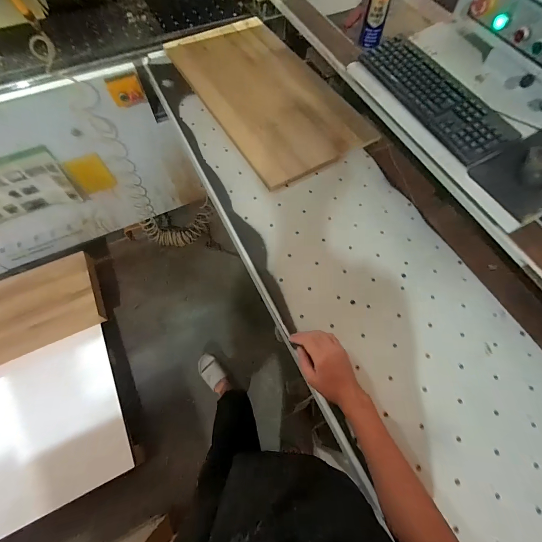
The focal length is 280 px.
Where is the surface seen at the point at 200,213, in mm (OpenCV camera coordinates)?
(-441, -354, 1729)

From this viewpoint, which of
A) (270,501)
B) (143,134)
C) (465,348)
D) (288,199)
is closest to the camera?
(270,501)

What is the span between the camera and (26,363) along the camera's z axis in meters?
1.404

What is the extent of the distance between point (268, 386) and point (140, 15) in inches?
69.01

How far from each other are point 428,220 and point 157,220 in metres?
1.467

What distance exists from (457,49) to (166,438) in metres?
1.978

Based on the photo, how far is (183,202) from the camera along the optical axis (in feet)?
5.594

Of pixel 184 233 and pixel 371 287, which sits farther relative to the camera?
pixel 184 233

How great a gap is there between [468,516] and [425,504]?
16.2 cm

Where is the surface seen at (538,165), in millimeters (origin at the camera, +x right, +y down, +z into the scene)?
(557, -220, 579)

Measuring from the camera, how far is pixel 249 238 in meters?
0.719

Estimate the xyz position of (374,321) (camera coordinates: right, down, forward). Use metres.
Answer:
(0.237, 0.115, 0.635)

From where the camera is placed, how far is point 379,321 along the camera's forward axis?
25.01 inches

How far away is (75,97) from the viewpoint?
103.3 cm

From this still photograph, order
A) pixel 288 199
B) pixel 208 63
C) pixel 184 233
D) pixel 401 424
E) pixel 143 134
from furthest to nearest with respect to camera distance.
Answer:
pixel 184 233, pixel 143 134, pixel 208 63, pixel 288 199, pixel 401 424

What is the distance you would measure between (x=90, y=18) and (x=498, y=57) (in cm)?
141.0

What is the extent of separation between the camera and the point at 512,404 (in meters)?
0.566

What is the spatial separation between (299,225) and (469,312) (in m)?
0.448

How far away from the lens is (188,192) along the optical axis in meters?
1.677

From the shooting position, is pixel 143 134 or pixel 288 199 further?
pixel 143 134

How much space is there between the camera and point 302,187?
0.780 meters

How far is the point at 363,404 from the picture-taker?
503 millimetres
